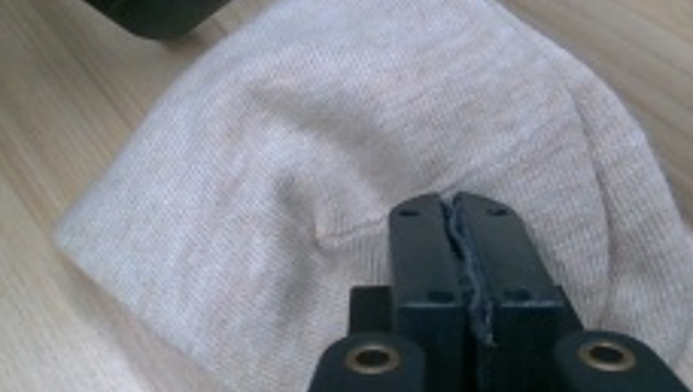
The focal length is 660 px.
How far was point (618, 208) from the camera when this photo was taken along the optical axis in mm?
100

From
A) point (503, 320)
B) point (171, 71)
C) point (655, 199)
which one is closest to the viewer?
point (503, 320)

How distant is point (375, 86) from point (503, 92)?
2.0cm

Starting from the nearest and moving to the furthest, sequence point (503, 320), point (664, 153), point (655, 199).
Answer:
point (503, 320) < point (655, 199) < point (664, 153)

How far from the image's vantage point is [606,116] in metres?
0.103

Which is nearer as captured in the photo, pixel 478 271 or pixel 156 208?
pixel 478 271

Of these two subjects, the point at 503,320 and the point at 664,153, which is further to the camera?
the point at 664,153

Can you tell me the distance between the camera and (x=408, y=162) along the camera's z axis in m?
0.103

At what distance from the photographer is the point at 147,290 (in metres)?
0.108

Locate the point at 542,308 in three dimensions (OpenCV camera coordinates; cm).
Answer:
(1.9, 1.1, 6.2)

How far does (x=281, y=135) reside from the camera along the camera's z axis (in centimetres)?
10.9

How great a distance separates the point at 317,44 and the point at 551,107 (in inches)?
1.54

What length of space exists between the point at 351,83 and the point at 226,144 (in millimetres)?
23

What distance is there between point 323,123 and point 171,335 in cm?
4.1

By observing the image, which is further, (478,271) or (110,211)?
(110,211)

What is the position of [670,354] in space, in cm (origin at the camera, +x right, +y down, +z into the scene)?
(5.1, 2.5, 10.0)

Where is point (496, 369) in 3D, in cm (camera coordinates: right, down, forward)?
(1.5, 1.7, 6.4)

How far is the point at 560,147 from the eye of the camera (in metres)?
0.100

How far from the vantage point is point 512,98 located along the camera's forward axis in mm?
101

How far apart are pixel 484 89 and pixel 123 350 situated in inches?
3.25

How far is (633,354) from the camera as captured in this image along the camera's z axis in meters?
0.060

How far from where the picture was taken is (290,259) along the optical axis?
0.106 meters
